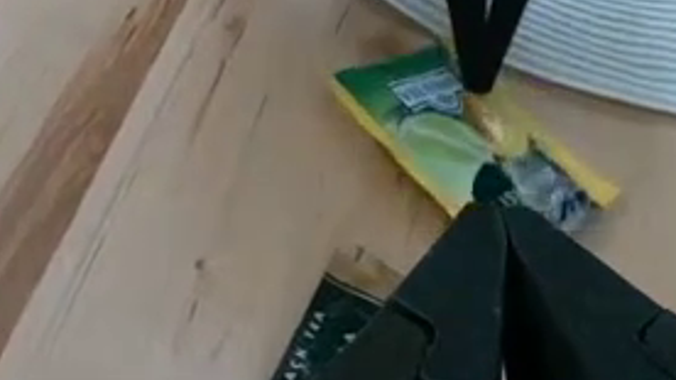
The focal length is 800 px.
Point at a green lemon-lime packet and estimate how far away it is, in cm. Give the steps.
Position in the image: (464, 140)
Opposite edges: (377, 65), (567, 230)
Size in pixels = √((567 − 377)² + (230 − 65)²) = 252 px
Actual size ≈ 7.5 cm
Depth = focal length × actual size ÷ size in pixels = 800 × 7.5 ÷ 252 = 23.8 cm
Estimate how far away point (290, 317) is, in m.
0.184
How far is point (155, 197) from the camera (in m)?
0.190
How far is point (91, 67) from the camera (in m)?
0.208
